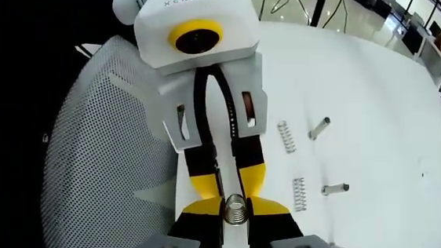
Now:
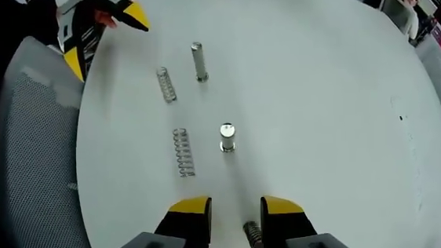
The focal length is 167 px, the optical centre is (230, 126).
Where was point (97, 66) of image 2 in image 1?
hidden
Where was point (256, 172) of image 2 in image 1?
[339, 210]
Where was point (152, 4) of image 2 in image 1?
hidden
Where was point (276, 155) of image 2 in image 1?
[350, 200]
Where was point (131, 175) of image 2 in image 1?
hidden
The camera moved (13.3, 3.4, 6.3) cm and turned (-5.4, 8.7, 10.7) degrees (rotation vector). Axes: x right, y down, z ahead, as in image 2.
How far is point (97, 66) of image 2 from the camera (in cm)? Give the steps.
In image 1: hidden, so can't triangulate
Depth by eye ≈ 22.4 cm
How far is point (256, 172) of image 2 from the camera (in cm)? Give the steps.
In image 1: (339, 210)
Lens distortion: too large to triangulate
Depth by eye ≈ 17.2 cm
